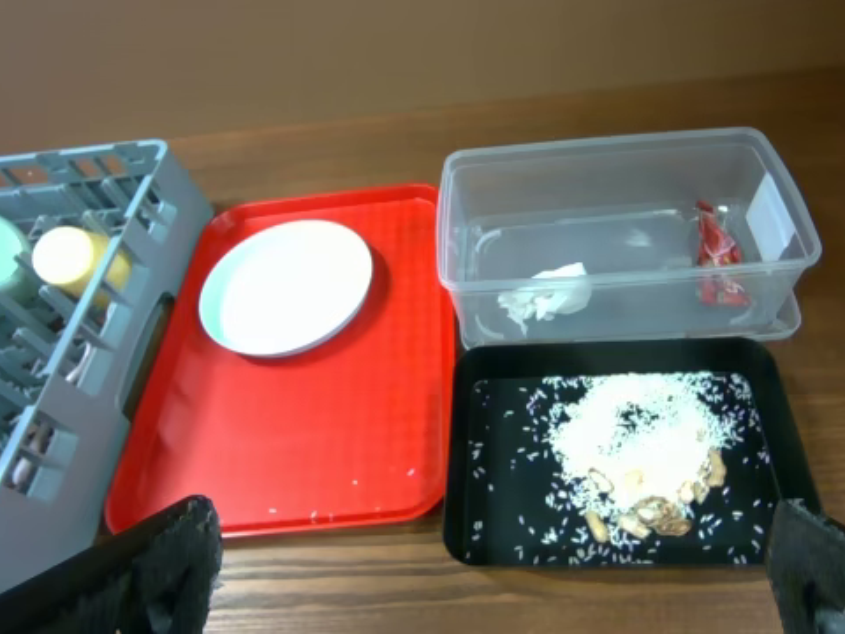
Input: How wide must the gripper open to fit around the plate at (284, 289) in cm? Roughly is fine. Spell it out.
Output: Eighteen centimetres.
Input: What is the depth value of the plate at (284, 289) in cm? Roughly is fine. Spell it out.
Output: Sixty-one centimetres.
